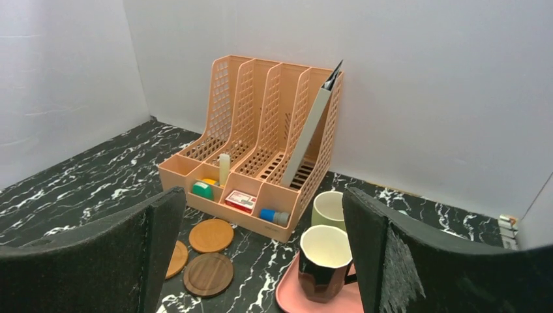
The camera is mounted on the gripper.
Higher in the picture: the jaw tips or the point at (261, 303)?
The jaw tips are higher in the picture.
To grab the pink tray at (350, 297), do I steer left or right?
Looks like right.
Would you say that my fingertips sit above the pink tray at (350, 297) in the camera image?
Yes.
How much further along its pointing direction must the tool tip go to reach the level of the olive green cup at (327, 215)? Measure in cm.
About 18.4 cm.
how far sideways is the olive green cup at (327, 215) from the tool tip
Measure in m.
0.108 m to the right, more or less.
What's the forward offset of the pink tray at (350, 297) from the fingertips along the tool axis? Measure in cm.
Close to 4.4 cm.
